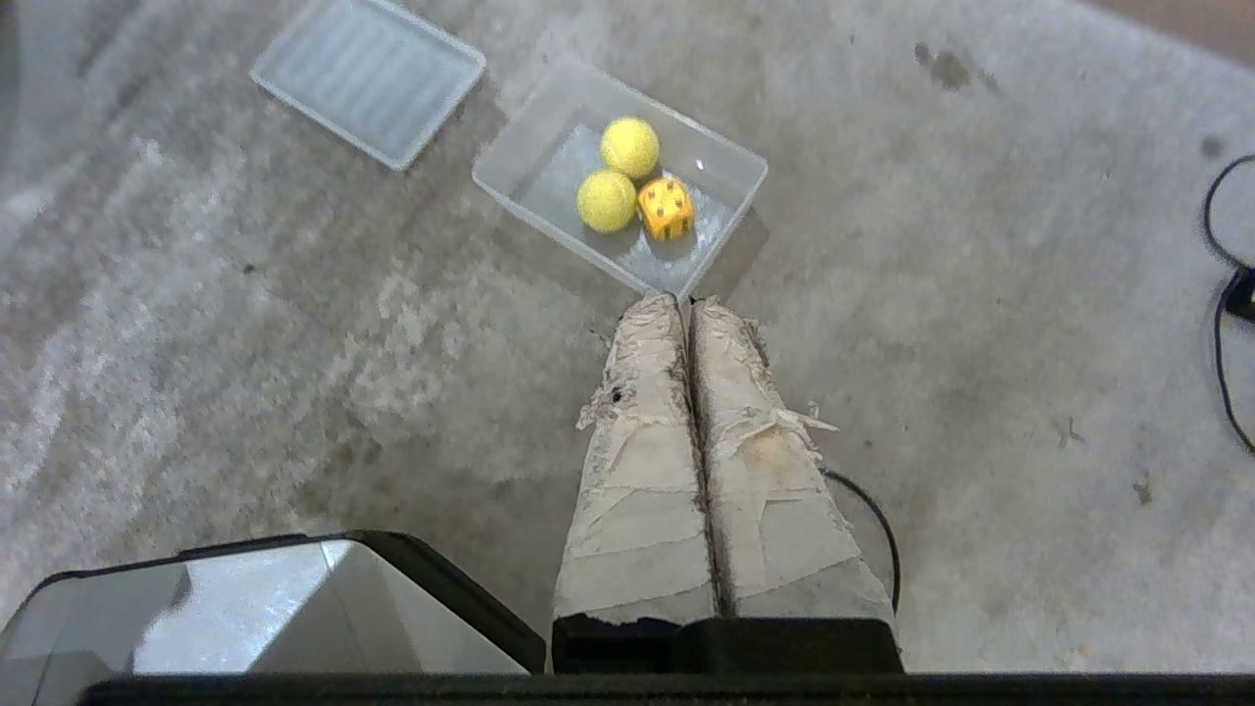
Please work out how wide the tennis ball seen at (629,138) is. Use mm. approximately 66 mm
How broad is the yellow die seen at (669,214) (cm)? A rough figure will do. approximately 5 cm
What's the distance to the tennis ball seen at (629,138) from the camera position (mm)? approximately 683 mm
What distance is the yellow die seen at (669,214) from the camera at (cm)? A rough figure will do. approximately 67 cm
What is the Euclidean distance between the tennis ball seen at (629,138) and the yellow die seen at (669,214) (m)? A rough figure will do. approximately 0.10 m
